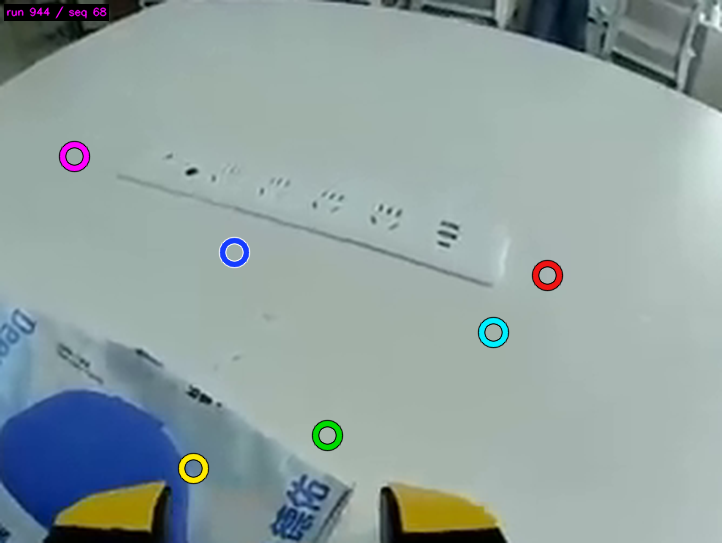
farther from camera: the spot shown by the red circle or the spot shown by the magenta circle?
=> The spot shown by the magenta circle
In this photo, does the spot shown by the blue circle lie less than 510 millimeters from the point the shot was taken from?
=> Yep
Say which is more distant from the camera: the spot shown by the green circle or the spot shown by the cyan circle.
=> The spot shown by the cyan circle
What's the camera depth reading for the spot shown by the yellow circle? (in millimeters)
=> 168 millimeters
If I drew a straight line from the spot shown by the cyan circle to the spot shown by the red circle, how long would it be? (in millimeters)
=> 66 millimeters
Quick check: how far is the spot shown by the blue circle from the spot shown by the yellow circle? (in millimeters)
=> 144 millimeters
